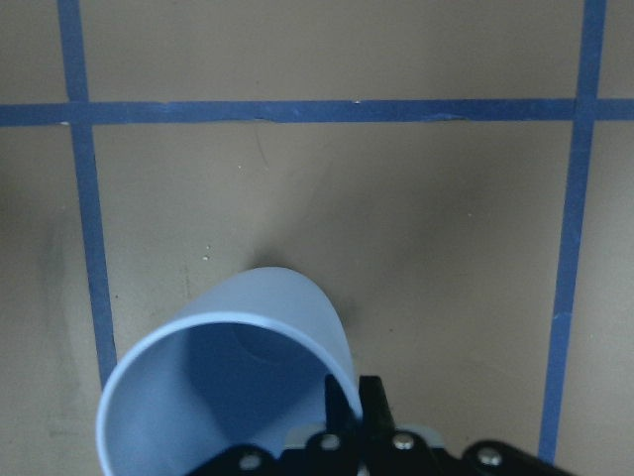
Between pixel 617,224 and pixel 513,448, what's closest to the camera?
pixel 513,448
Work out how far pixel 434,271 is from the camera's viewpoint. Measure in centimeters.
23.3 cm
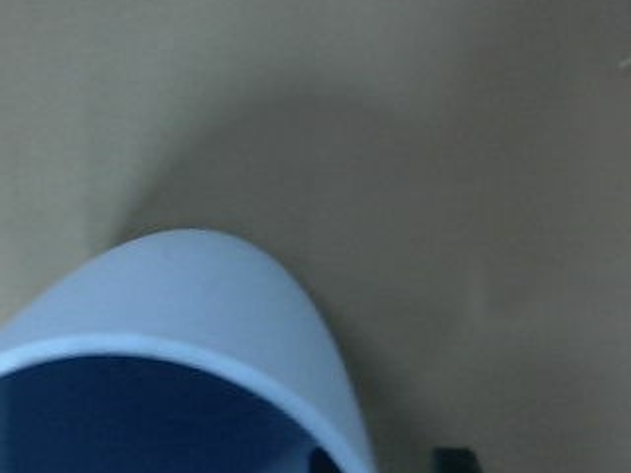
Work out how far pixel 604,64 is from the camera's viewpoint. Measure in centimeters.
22.0 cm
